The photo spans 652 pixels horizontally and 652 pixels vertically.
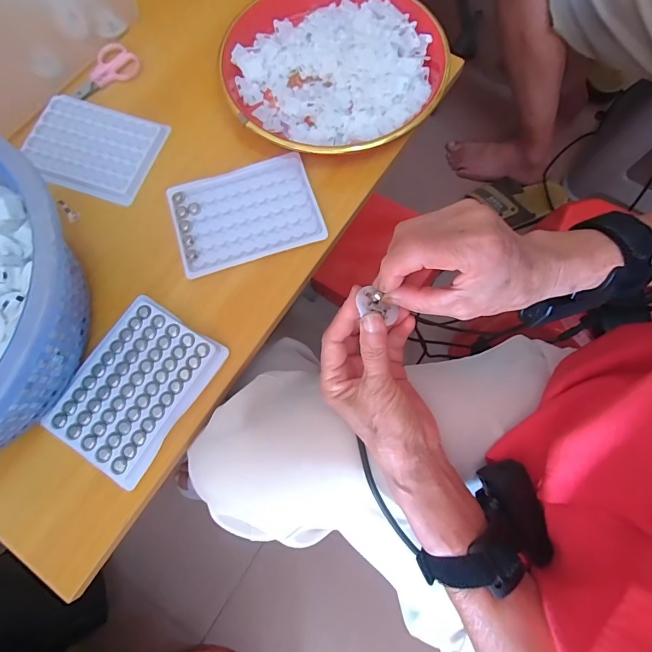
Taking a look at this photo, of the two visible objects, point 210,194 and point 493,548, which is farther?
point 210,194

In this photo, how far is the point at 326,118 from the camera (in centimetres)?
37.4

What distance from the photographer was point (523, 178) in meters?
0.88

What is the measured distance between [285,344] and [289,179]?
16.5 cm

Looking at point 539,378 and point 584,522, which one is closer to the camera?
point 584,522

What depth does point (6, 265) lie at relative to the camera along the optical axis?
0.29 m

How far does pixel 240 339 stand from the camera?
0.33m

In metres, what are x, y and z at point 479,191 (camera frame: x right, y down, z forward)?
(0.334, -0.293, 0.846)

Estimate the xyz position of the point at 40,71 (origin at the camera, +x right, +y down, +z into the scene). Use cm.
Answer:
(-29.7, -26.4, 40.5)

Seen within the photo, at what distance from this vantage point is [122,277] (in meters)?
0.35

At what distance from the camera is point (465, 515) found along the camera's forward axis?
0.26 meters

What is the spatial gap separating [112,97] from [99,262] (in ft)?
0.59

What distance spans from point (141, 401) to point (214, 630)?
0.67 metres

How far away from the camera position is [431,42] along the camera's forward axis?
389 millimetres

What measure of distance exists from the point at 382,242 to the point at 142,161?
0.52 metres

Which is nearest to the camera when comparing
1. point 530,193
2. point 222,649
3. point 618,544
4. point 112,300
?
point 618,544

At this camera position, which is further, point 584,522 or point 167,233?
point 167,233

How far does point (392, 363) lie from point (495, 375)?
12.0cm

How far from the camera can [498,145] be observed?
872 mm

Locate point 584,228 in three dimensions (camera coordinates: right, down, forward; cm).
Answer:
(18.4, -6.9, 27.7)

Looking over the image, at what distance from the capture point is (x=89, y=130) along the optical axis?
38.1 centimetres

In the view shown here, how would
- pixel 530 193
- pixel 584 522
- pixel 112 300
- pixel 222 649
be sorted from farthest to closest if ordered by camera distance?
pixel 530 193 → pixel 222 649 → pixel 112 300 → pixel 584 522

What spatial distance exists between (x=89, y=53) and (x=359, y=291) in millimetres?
418
